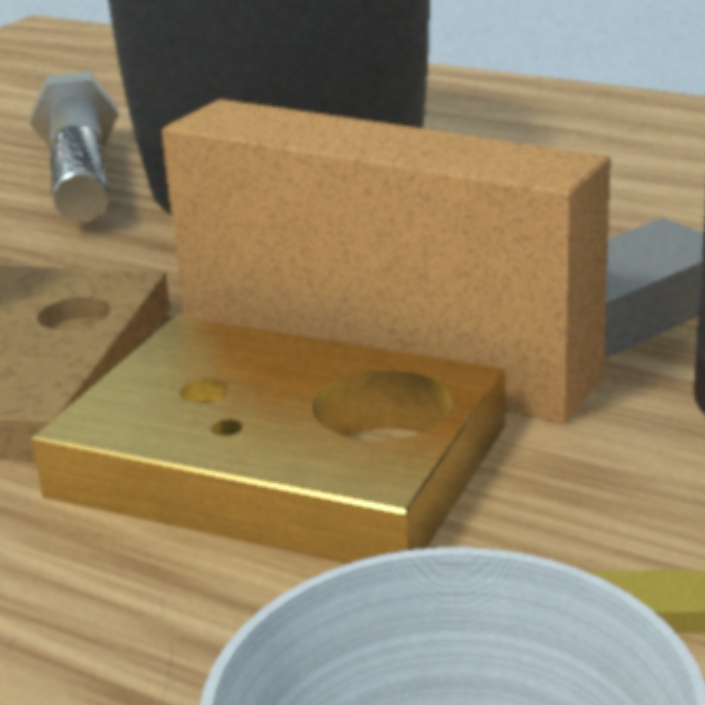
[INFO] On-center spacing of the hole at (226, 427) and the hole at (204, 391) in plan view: 2 cm
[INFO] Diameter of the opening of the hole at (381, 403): 4 cm
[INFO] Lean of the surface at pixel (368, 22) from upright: 1°
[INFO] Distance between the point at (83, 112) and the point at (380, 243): 22 cm
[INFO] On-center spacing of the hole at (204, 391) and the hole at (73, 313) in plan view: 8 cm
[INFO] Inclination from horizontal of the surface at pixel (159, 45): 88°
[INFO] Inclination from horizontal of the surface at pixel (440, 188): 90°
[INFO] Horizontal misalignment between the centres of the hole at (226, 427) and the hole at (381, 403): 4 cm
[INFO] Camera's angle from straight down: 62°
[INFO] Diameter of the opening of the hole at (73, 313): 2 cm
